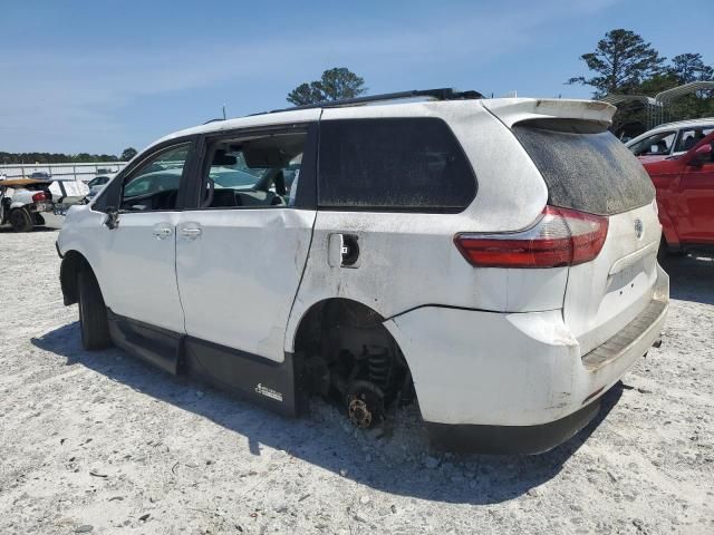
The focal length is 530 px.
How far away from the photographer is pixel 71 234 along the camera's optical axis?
4.57 meters

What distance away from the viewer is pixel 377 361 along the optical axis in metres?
2.83

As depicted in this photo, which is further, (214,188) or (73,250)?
(73,250)

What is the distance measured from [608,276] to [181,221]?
8.50 feet

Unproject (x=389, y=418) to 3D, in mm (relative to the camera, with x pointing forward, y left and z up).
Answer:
(3078, -193, -884)

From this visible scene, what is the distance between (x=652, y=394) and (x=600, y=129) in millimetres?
1754

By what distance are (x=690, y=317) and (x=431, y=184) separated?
3940 mm

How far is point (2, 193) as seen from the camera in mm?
15141

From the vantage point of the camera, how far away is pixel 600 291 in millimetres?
2422

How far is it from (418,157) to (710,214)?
4948 millimetres

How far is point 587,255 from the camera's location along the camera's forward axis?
2285 millimetres

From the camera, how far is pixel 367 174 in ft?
8.73

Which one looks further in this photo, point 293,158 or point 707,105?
point 707,105

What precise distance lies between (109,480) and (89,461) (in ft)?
0.88

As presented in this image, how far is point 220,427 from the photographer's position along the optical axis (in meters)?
3.21

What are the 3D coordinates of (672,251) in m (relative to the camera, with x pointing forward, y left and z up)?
(6.34, -3.80, 0.19)

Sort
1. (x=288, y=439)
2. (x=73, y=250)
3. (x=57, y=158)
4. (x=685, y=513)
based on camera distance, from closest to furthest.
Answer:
(x=685, y=513)
(x=288, y=439)
(x=73, y=250)
(x=57, y=158)

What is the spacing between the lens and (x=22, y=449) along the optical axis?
306cm

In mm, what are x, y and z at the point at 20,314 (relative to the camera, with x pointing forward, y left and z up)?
(6078, 3886, -548)

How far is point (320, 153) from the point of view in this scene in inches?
112

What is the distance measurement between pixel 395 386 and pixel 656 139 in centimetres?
685

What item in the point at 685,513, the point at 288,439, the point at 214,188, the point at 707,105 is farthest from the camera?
the point at 707,105
